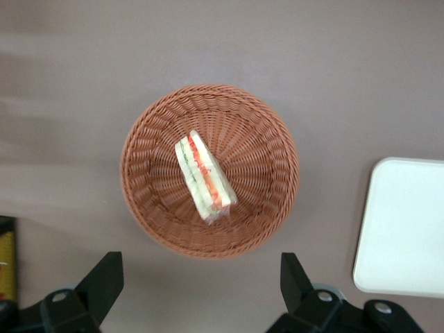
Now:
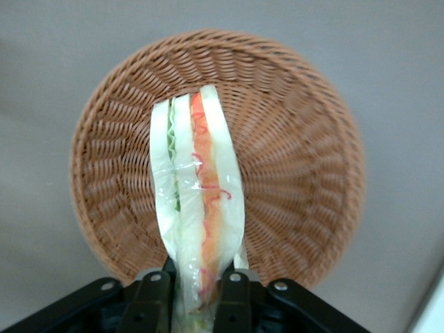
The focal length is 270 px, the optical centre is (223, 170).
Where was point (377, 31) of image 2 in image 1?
[285, 58]
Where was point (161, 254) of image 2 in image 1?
[188, 227]
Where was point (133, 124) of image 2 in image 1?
[151, 150]
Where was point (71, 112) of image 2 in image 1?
[110, 152]
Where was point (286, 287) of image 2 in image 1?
on the gripper
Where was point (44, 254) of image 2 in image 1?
[111, 249]
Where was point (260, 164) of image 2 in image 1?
[235, 155]
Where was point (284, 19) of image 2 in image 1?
[227, 65]
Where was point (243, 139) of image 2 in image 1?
[221, 142]
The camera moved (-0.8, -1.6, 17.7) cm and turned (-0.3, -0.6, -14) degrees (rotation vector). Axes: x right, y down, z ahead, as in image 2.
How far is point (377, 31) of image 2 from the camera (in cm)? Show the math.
Match in image 1: (285, 58)
Lens distortion: small
Corrected for the turn = (285, 58) rotated by (0.3, 0.6, 14) degrees = (314, 75)
Shift in x = 314 - 377 = -63 px
Pixels from centre = 314 - 223 = 91 px
Depth = (focal length * move right - pixels from centre * move ahead) / shift = (270 * (-0.8) - 91 * 17.7) / (-63) = (-216 - 1610.7) / (-63) = -1826.7 / (-63) = 29.0 cm
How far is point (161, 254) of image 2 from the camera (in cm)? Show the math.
Match in image 1: (188, 227)
Lens distortion: small
Corrected for the turn = (188, 227) rotated by (0.3, 0.6, 14) degrees = (178, 216)
Shift in y = 216 - 254 = -38 px
Pixels from centre = 216 - 170 = 46 px
Depth = (focal length * move down - pixels from centre * move ahead) / shift = (270 * (-1.6) - 46 * 17.7) / (-38) = (-432 - 814.2) / (-38) = -1246.2 / (-38) = 32.8 cm
